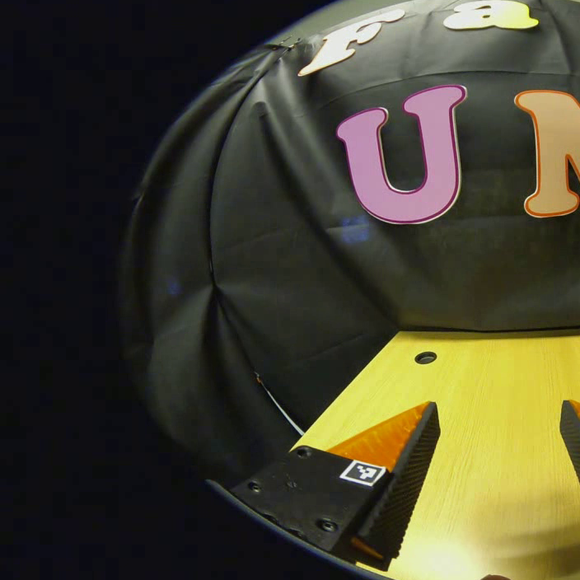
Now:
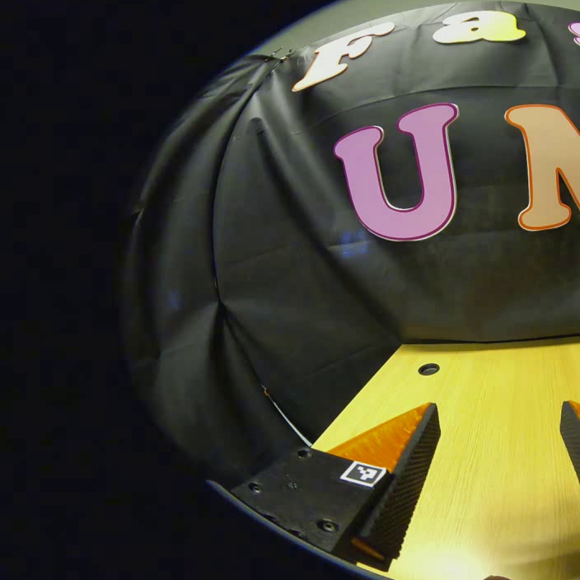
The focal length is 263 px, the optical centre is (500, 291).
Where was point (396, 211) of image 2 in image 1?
[398, 193]
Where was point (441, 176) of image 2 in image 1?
[445, 158]
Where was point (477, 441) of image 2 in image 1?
[473, 434]
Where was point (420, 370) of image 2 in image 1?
[417, 358]
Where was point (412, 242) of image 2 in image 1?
[413, 225]
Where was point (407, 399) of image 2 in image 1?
[402, 388]
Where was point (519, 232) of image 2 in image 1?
[524, 218]
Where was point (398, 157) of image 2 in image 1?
[402, 139]
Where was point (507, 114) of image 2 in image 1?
[517, 99]
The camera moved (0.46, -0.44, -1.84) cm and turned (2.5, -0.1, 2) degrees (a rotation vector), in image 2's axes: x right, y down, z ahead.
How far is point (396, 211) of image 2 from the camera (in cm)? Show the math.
Same point in image 1: (398, 193)
Lens distortion: too large to triangulate
Depth ≈ 45.9 cm
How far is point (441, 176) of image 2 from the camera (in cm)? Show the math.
Same point in image 1: (445, 158)
Lens distortion: too large to triangulate
Depth ≈ 41.6 cm
